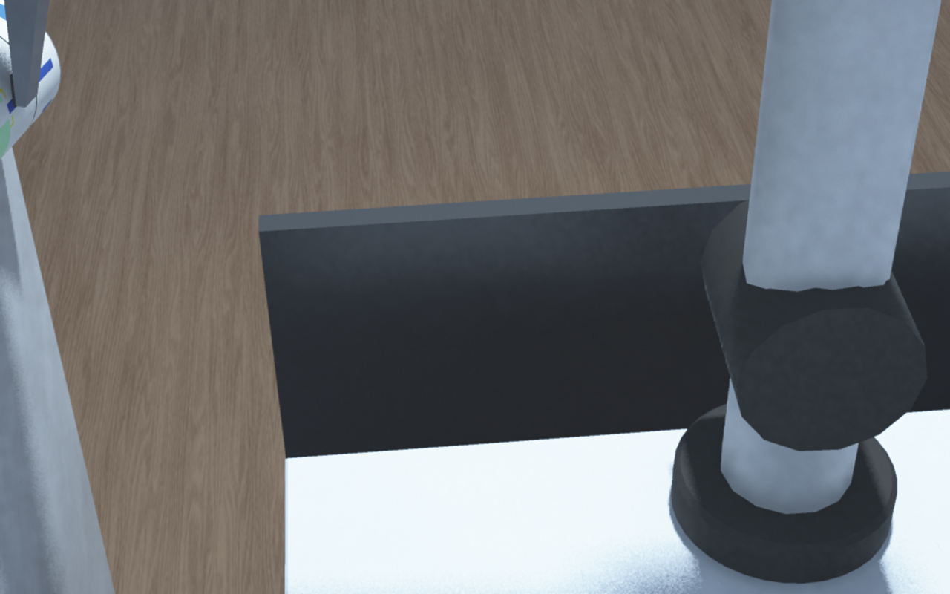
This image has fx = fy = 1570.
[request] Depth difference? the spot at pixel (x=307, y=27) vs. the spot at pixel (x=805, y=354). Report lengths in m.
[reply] 2.21m
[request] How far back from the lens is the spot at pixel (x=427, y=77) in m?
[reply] 2.93m
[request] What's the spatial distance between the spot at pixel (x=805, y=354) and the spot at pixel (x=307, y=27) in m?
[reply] 2.34m
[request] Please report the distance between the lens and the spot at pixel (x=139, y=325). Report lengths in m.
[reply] 2.36m
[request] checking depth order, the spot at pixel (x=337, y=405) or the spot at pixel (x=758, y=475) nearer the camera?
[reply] The spot at pixel (x=758, y=475)
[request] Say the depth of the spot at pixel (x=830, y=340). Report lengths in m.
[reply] 0.87m
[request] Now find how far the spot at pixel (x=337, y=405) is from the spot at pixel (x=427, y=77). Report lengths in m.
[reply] 1.78m
